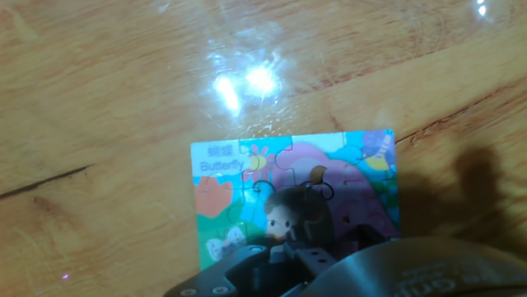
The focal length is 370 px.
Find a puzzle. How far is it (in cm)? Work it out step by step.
Position in the image: (341, 162)
Edge pixels: (196, 206), (397, 189)
Apparent size = √((397 − 196)² + (206 − 189)²) = 202 px
Physical size ≈ 12.1 cm
Depth = focal length × physical size ÷ apparent size = 370 × 12.1 ÷ 202 = 22.2 cm
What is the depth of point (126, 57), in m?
0.22
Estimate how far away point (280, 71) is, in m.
0.22
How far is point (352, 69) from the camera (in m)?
0.22
